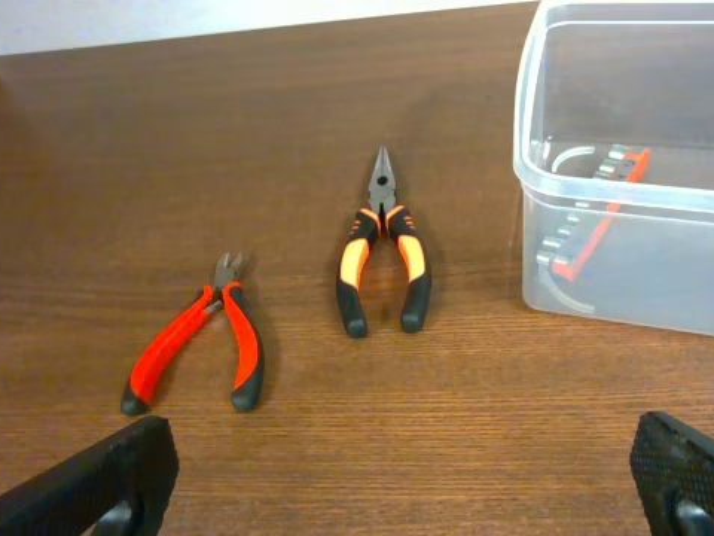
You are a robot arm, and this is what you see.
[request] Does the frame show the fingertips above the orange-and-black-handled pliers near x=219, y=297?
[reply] No.
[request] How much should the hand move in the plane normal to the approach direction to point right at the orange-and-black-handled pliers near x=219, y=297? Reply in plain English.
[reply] The in-plane displacement from the gripper axis to the orange-and-black-handled pliers near x=219, y=297 amounts to 0.112 meters left and 0.069 meters down.
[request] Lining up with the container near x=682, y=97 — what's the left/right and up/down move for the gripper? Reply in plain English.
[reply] The in-plane displacement between the gripper axis and the container near x=682, y=97 amounts to 0.182 meters right and 0.035 meters up.
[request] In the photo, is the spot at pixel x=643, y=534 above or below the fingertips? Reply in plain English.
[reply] In the photo, the spot at pixel x=643, y=534 is below the fingertips.
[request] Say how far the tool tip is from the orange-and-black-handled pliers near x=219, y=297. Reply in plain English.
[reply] Measured from the fingertips, the orange-and-black-handled pliers near x=219, y=297 are 0.222 meters away.
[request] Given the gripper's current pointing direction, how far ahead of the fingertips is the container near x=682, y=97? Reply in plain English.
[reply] Along where the gripper points, the separation between its tips and the container near x=682, y=97 is 0.265 meters.
